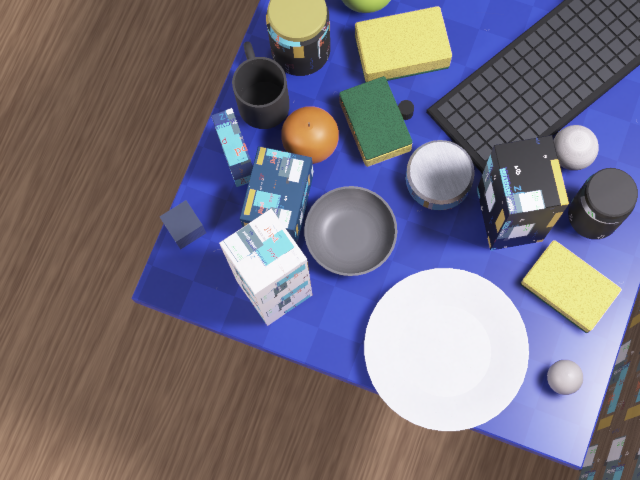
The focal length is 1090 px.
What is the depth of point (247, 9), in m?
2.32
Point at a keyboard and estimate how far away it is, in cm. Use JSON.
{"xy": [543, 77], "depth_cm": 141.6}
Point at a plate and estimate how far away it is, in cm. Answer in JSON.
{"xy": [446, 349], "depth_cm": 134.0}
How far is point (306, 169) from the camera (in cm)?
133.2
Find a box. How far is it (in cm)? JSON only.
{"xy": [279, 188], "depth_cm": 132.6}
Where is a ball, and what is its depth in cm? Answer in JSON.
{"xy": [576, 147], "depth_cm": 134.7}
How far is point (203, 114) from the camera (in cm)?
225.9
